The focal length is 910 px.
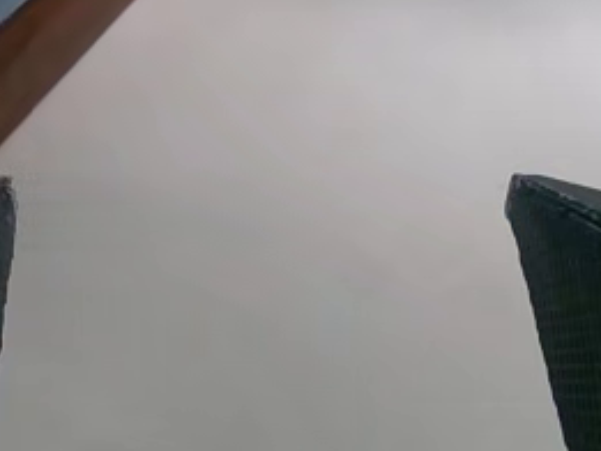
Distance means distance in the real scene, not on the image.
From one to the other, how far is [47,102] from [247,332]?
7.3 cm

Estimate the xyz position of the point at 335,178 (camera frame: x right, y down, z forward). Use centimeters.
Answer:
(0.7, -1.0, 19.2)

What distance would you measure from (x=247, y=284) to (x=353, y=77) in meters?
0.07

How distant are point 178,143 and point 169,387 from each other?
0.203 feet

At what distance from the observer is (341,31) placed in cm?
23.3

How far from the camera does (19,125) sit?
7.39 inches

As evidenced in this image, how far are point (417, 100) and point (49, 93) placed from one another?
8.6cm

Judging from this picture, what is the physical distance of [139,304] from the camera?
157mm

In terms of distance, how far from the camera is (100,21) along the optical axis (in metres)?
0.21

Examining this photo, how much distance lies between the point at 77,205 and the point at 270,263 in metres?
0.04

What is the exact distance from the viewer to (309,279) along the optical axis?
6.69 inches

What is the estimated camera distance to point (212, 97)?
8.03 inches

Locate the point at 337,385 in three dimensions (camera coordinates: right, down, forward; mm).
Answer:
(6, 26, 155)

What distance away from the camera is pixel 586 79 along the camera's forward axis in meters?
0.24

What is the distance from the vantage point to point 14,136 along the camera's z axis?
0.601 ft

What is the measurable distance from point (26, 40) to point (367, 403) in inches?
4.05

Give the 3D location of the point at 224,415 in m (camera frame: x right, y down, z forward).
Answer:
(-0.012, 0.029, 0.145)

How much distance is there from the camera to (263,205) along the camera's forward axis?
7.17 inches
